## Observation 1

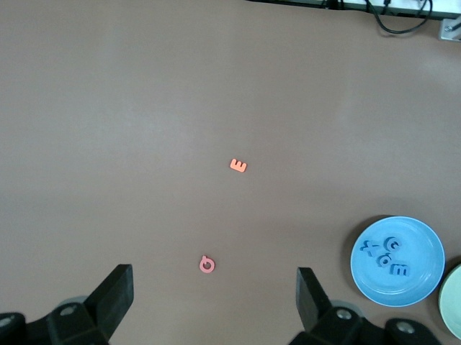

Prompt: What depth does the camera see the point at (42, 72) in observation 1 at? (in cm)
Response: 60.3 cm

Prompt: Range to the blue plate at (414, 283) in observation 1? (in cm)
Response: 60.7 cm

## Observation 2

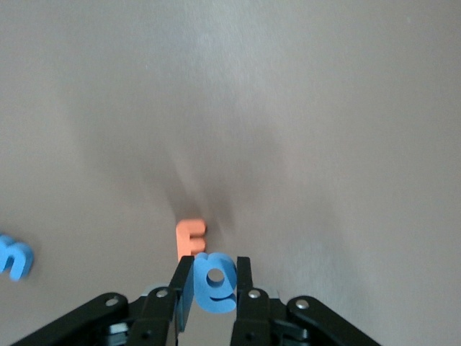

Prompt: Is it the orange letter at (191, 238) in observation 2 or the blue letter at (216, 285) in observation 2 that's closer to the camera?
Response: the blue letter

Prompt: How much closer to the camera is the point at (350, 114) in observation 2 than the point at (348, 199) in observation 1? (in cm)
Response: 42.1 cm

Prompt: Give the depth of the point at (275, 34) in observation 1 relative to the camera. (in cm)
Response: 58.8 cm

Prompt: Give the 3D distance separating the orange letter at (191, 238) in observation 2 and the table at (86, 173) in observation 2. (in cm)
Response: 8.8 cm

